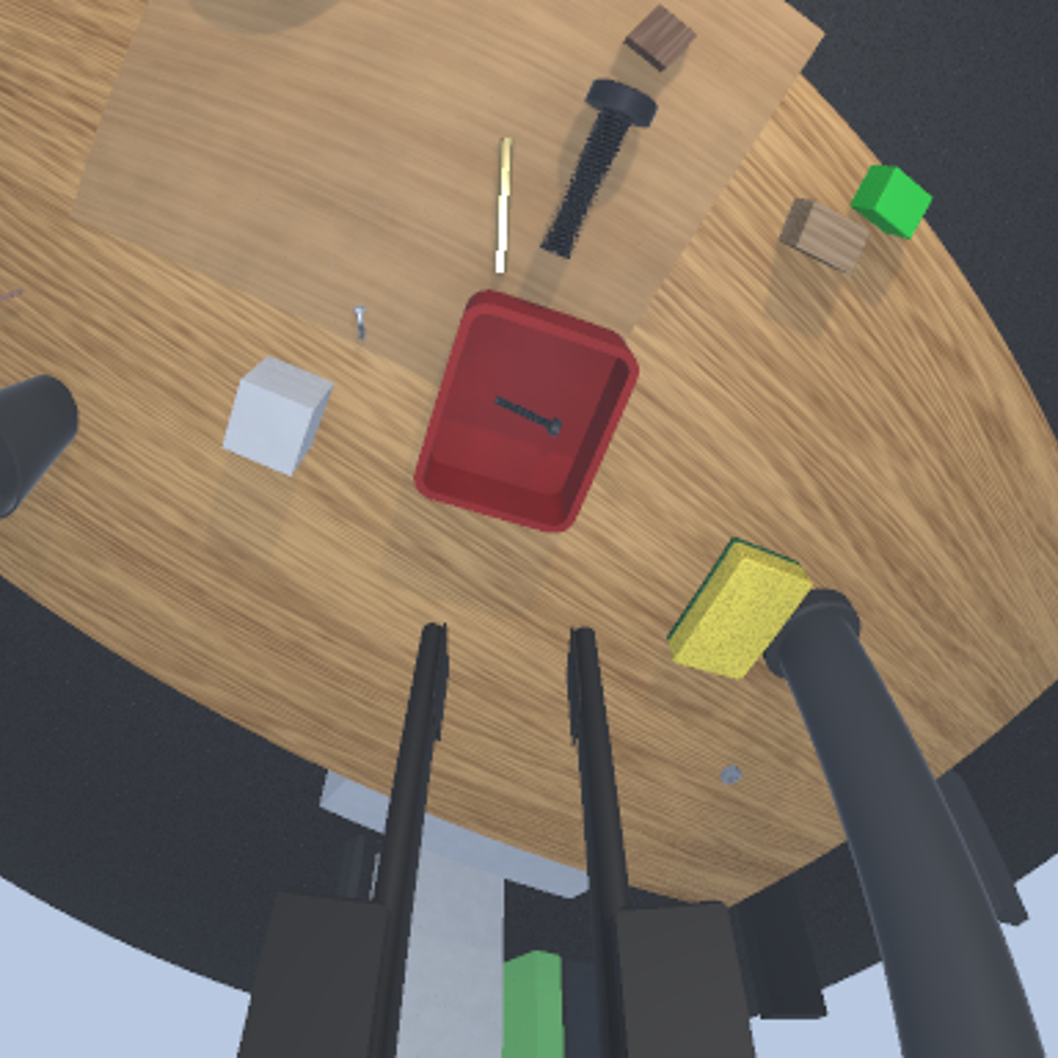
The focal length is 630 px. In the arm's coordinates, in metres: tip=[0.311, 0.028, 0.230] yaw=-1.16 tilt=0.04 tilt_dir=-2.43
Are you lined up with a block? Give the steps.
Block: at (659, 37)
Where the gripper would land: (511, 322)
Offset right in the image ≈ 0.077 m
Offset up in the image ≈ 0.177 m
Image right, in the arm's axes = (cos(yaw), sin(yaw)) = (cos(-1.16), sin(-1.16)) = (0.399, -0.917)
Image up, in the arm's axes = (-sin(yaw), cos(yaw)) = (0.917, 0.399)
Move = offset right × image right + offset up × image up = 0.077 × (0.399, -0.917) + 0.177 × (0.917, 0.399) = (0.193, 0.000) m
Target = tip + move = (0.311, 0.028) + (0.193, 0.000) = (0.504, 0.028) m
Distance to move = √(0.193² + 0.000²) = 0.193 m
Lined up (within 0.02 m)? 0.193 ≥ 0.02, so no
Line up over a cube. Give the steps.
Cube: at (276, 414)
Where the gripper would land: (511, 322)
Offset right in the image ≈ -0.137 m
Offset up in the image ≈ -0.043 m
Image right, in the arm's axes = (cos(yaw), sin(yaw)) = (cos(-1.16), sin(-1.16)) = (0.399, -0.917)
Image up, in the arm's axes = (-sin(yaw), cos(yaw)) = (0.917, 0.399)
Move = offset right × image right + offset up × image up = -0.137 × (0.399, -0.917) + (-0.043) × (0.917, 0.399) = (-0.094, 0.108) m
Target = tip + move = (0.311, 0.028) + (-0.094, 0.108) = (0.217, 0.136) m
Distance to move = √((-0.094)² + 0.108²) = 0.143 m
Lined up to begin with (within 0.02 m)? 0.143 ≥ 0.02, so no
